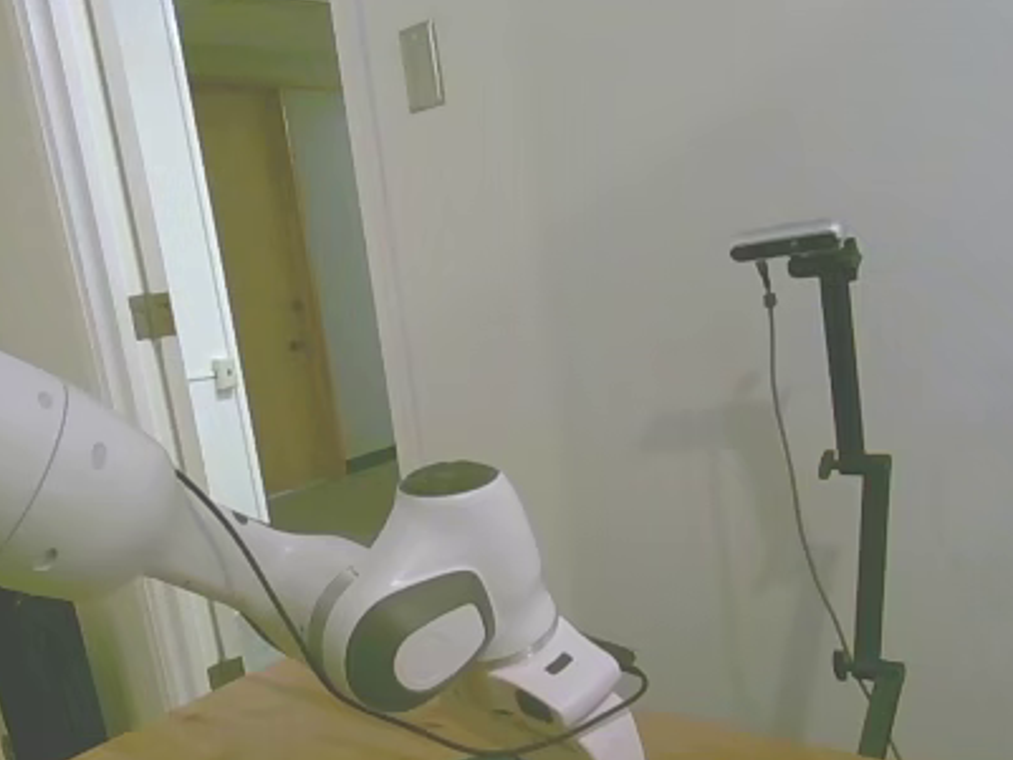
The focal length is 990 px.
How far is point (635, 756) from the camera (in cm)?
70.3
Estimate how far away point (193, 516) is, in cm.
63.2
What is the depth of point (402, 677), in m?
0.62
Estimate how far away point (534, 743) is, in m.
0.75
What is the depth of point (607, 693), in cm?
68.8
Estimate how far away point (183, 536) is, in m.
0.63
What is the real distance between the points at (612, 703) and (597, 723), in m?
0.02
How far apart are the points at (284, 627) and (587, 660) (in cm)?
21.2
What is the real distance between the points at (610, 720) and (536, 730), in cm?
7.3
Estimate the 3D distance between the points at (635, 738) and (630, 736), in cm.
0.6
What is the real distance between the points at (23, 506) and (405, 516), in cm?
25.2
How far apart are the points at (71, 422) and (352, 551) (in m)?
0.25
